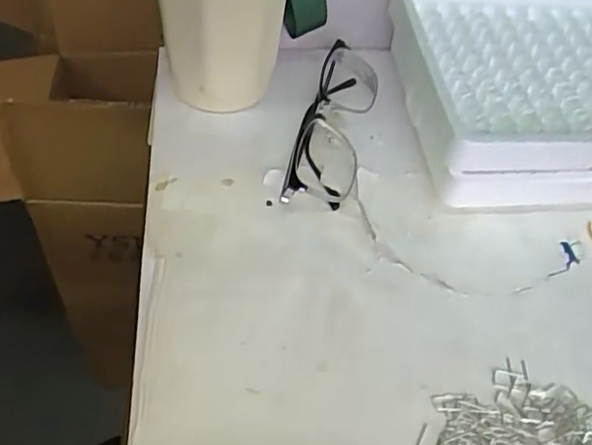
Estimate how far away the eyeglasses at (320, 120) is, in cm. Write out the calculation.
Opposite edges: (336, 40), (288, 203)
Real span ≈ 10.8 cm
Span in pixels = √((336 − 288)² + (203 − 40)²) = 170 px
Focal length ≈ 620 px
Distance = focal length × real span ÷ span in pixels = 620 × 10.8 ÷ 170 = 39.4 cm
